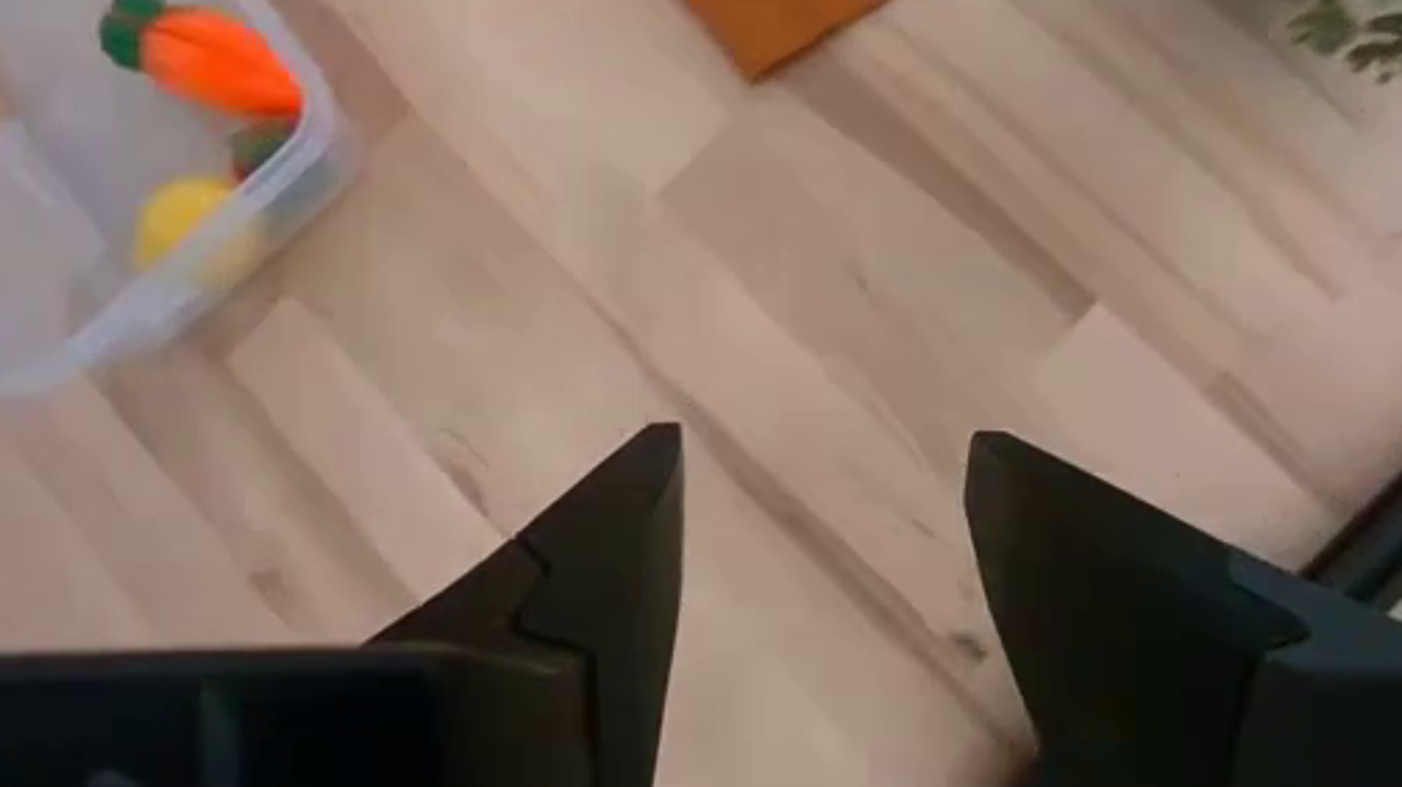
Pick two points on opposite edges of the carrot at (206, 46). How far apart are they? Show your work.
True span ~ 3.7 cm
Edge pixels: (189, 98), (218, 11)
Span in the image = sqrt((218 - 189)**2 + (98 - 11)**2) = 92 px
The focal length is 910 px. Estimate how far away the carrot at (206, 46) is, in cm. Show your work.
Depth = focal length * true span / span in the image = 910 * 3.7 / 92 = 36.6 cm
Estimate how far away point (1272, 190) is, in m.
0.338
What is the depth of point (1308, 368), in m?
0.329
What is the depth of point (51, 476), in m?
0.391
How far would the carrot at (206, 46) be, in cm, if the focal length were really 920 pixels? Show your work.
Depth = focal length * true span / span in the image = 920 * 3.7 / 92 = 37.0 cm
